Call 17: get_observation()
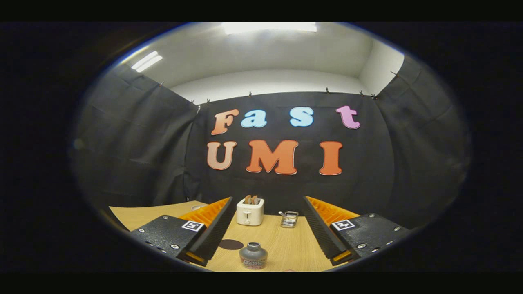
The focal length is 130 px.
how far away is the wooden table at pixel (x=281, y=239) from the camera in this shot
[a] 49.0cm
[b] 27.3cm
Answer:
a
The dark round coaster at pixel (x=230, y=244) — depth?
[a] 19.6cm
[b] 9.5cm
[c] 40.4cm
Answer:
c
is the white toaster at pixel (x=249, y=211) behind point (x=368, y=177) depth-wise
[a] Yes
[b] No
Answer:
b
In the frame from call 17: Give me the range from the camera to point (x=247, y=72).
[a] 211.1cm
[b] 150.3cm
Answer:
b
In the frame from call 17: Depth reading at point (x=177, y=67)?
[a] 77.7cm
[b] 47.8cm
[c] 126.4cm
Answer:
c
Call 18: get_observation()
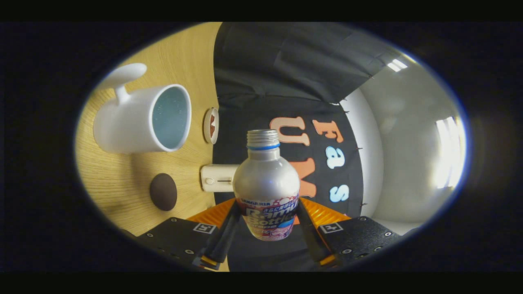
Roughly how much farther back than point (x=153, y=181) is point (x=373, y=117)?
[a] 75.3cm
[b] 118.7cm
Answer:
b
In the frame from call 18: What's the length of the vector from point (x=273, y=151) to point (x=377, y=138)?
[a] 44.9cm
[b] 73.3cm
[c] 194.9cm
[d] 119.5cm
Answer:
c
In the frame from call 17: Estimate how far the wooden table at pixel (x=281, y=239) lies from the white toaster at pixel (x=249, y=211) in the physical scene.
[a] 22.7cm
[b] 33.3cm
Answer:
a
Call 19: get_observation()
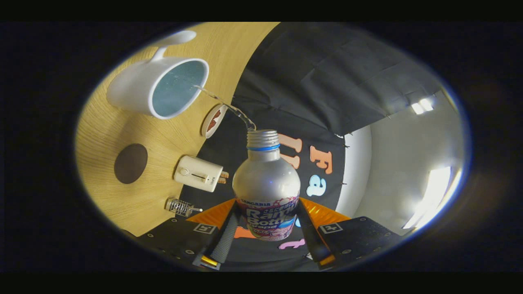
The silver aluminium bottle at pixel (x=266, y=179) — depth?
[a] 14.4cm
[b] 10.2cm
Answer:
b
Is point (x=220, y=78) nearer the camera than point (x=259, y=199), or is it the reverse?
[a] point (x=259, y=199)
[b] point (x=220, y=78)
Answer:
a
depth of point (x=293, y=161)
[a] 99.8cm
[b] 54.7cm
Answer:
a
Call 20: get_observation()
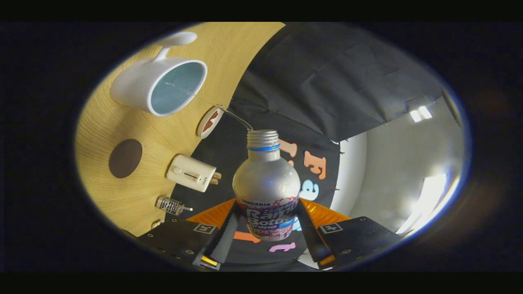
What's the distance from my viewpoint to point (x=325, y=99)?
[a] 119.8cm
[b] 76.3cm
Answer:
b
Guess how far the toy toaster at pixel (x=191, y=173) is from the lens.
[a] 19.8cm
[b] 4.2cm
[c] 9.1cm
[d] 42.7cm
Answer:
d
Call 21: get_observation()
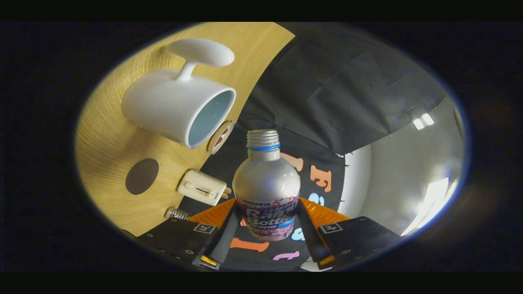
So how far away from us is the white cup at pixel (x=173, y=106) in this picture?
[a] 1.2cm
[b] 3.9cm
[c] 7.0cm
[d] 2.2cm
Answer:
c
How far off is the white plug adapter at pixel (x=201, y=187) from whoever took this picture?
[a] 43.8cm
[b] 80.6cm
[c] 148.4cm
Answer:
a
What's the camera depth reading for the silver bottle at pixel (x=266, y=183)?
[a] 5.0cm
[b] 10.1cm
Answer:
b
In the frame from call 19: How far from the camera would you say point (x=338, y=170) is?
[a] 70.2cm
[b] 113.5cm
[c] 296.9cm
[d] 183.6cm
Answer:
b
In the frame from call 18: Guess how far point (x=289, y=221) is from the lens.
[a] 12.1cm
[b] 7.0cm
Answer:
a
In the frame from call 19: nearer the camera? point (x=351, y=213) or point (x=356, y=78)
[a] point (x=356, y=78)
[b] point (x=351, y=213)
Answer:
a
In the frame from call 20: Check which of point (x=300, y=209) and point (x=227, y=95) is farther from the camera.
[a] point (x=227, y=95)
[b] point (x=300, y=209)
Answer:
a
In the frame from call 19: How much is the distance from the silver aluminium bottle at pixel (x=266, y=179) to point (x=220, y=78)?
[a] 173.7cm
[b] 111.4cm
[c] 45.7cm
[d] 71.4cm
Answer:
c
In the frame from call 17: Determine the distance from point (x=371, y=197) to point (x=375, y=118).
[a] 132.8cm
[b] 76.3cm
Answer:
b
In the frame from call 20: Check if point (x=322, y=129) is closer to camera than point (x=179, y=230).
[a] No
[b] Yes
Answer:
a
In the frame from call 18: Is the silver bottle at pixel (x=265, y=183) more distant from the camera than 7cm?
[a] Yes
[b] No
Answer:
a
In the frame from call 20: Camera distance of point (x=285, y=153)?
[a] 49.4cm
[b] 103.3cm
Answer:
b
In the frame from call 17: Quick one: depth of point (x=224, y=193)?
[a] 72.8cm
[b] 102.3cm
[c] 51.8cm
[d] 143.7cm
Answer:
b
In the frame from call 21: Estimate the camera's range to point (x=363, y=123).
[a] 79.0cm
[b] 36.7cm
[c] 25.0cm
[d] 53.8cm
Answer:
a
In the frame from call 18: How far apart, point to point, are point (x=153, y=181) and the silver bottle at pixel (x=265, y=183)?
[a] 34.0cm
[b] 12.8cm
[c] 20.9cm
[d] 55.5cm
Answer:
c
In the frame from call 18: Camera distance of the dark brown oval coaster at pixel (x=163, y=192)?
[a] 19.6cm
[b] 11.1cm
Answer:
a
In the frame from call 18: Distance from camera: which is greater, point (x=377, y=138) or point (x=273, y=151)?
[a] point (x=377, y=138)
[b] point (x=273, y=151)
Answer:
a
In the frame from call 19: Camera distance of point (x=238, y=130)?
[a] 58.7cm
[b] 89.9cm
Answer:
b
